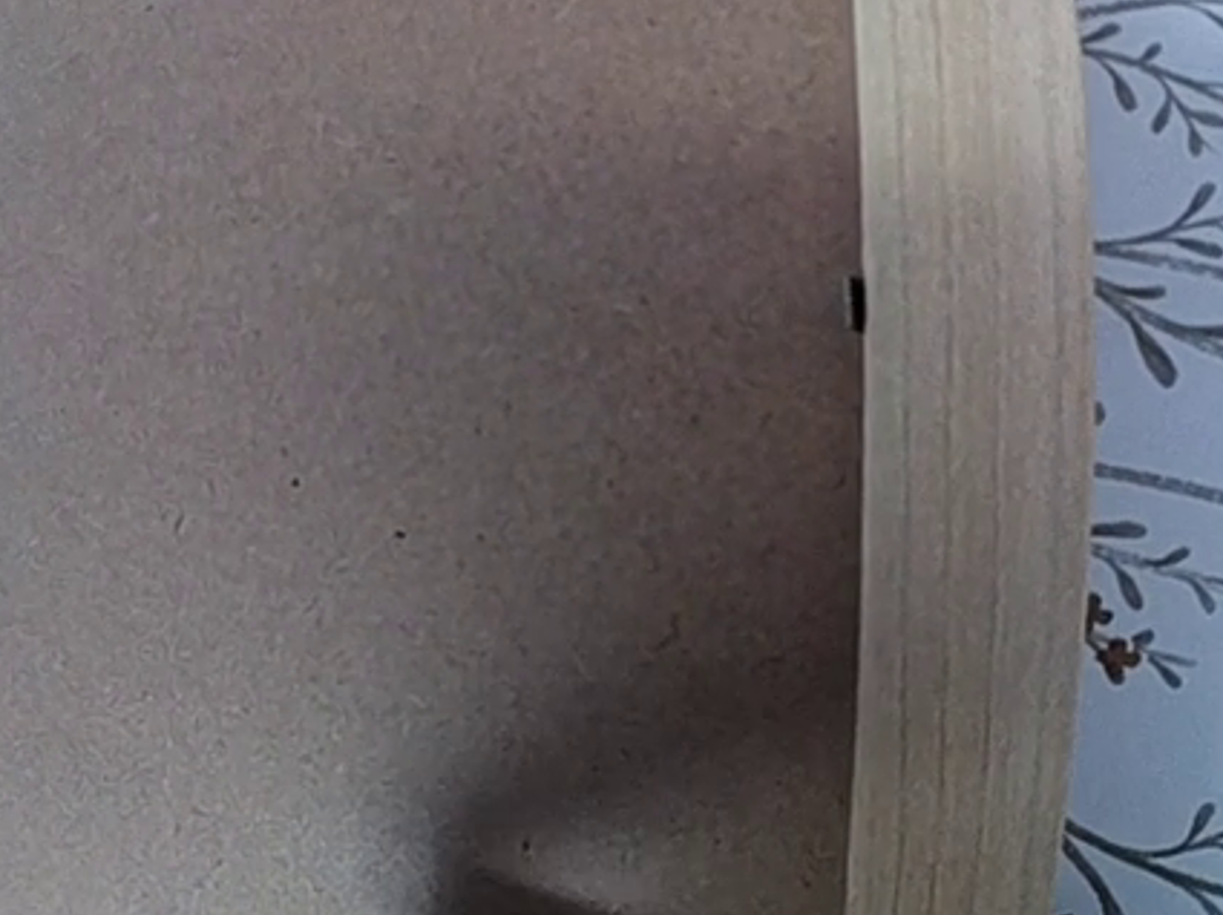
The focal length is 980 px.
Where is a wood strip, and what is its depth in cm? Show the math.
Position in the image: (968, 61)
Endpoints: (865, 499), (1090, 502)
Size in pixels = √((1090 − 865)² + (502 − 499)²) = 225 px
Real size ≈ 2.1 cm
Distance = focal length × real size ÷ size in pixels = 980 × 2.1 ÷ 225 = 9.1 cm
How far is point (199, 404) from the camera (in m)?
0.126
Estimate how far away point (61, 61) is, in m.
0.129
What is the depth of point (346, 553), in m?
0.119
